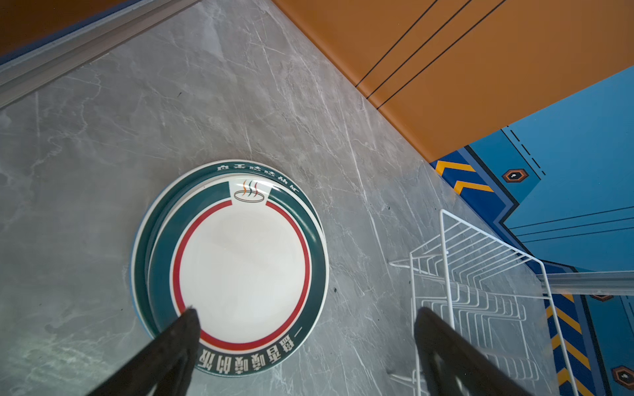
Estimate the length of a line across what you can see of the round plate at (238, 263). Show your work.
True span ≈ 18.4 cm
Edge pixels: (172, 209), (305, 338)
Span in the image = √((305 - 172)² + (338 - 209)²) = 185 px
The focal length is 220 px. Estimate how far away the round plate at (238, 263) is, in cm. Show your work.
Depth = focal length × true span / span in the image = 220 × 18.4 / 185 = 21.9 cm
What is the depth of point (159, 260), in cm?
19.8
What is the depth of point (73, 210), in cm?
20.1
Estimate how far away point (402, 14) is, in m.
0.40
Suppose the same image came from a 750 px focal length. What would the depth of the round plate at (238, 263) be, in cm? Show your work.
Depth = focal length × true span / span in the image = 750 × 18.4 / 185 = 74.6 cm
